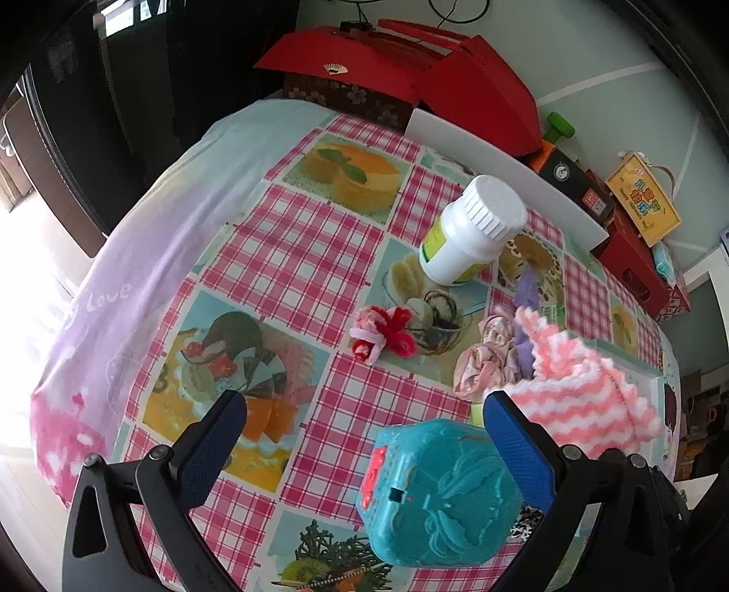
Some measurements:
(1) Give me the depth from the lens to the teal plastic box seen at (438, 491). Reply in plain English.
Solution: From the lens, the teal plastic box seen at (438, 491) is about 10.6 cm away.
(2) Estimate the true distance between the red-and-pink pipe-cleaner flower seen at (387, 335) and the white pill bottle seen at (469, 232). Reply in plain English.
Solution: The straight-line distance between the red-and-pink pipe-cleaner flower seen at (387, 335) and the white pill bottle seen at (469, 232) is 9.6 cm.
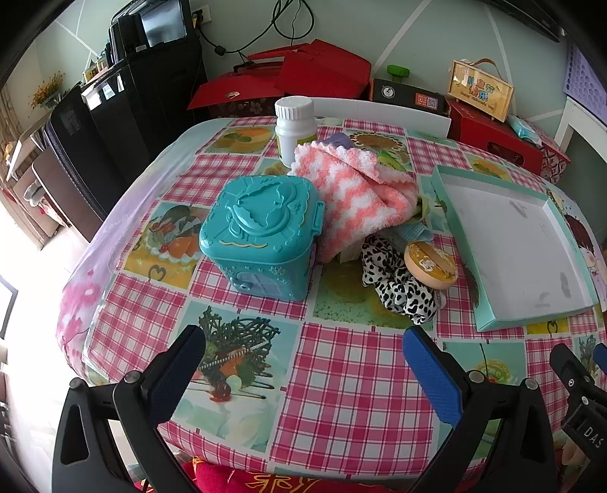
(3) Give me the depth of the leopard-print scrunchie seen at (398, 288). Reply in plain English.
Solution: From the lens, the leopard-print scrunchie seen at (398, 288) is about 15.9 cm away.
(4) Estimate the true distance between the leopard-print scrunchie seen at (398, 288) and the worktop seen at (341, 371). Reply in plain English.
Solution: The straight-line distance between the leopard-print scrunchie seen at (398, 288) and the worktop seen at (341, 371) is 7.9 cm.
